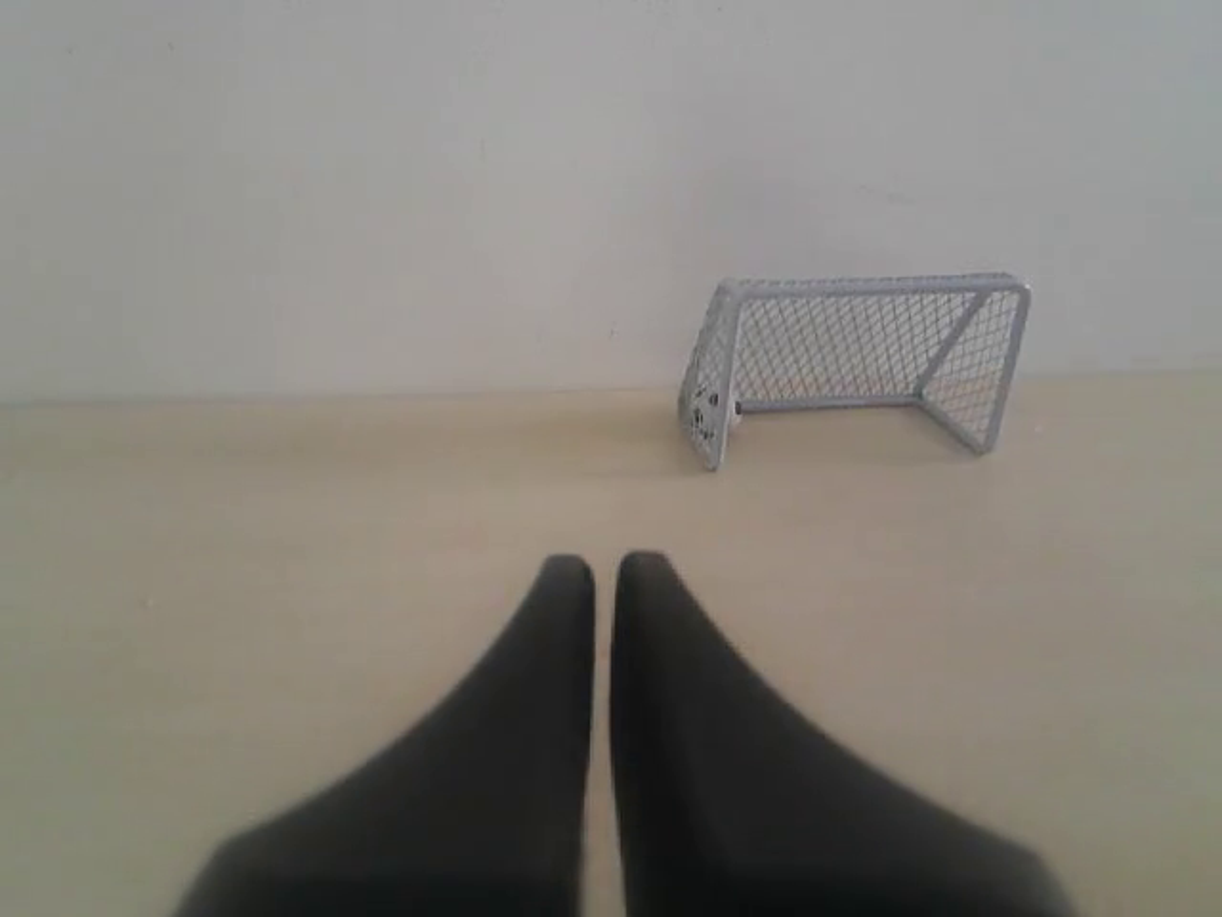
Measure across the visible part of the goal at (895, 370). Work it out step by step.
Actual size: about 21.8 cm
Edges: (685, 376), (1015, 368)
Size in the image = sqrt((1015 - 685)^2 + (376 - 368)^2) = 330 px
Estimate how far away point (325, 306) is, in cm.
65.0
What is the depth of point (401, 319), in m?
0.662
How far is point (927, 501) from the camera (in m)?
0.576
